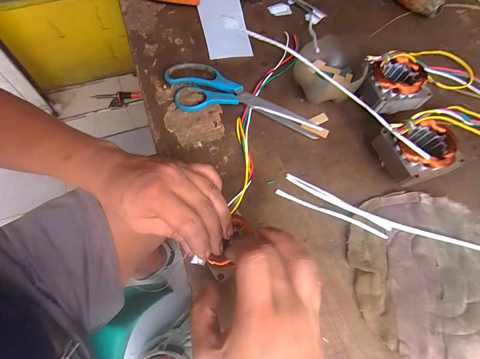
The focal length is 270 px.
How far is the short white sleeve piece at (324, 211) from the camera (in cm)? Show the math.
Edges: (275, 190), (387, 236)
Real size across the view: about 14.7 cm
Size in the image = sqrt((387 - 275)^2 + (236 - 190)^2) = 121 px
Depth = focal length * real size / size in the image = 270 * 14.7 / 121 = 32.8 cm
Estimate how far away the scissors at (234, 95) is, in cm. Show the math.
Edges: (173, 98), (323, 130)
Real size across the view: about 22.3 cm
Size in the image = sqrt((323 - 173)^2 + (130 - 98)^2) = 153 px
Depth = focal length * real size / size in the image = 270 * 22.3 / 153 = 39.4 cm
